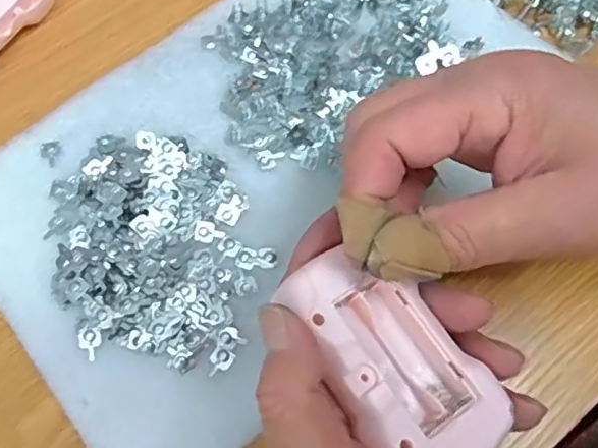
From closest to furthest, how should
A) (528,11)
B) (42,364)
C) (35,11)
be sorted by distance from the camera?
1. (42,364)
2. (35,11)
3. (528,11)

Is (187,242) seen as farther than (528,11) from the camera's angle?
No

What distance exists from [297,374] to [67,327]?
0.13 meters

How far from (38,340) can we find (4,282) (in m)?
0.03

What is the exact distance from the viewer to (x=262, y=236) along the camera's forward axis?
0.947 feet

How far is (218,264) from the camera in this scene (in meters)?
0.28

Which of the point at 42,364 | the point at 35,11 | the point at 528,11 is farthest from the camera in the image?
the point at 528,11

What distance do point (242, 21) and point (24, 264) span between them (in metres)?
0.17

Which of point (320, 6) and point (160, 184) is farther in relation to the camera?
point (320, 6)

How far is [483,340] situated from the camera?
226mm

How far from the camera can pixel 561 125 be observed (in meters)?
0.19

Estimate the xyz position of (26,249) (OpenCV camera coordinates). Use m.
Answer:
(-0.129, 0.012, 0.276)

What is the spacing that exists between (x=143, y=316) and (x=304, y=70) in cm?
15.3

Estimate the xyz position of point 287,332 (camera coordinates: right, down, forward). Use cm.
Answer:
(-0.4, 3.5, 19.5)

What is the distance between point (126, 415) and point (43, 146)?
0.459 ft

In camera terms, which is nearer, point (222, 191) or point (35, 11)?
point (222, 191)

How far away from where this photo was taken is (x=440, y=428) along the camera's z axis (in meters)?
0.20

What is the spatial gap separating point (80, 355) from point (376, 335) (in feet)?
0.43

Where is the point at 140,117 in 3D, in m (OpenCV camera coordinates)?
(-0.083, -0.055, 0.306)

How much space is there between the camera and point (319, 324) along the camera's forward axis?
207 millimetres

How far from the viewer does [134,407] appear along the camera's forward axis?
25.6 cm

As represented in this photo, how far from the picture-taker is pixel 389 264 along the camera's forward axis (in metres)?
0.20

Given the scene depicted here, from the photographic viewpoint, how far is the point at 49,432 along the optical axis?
0.26 meters
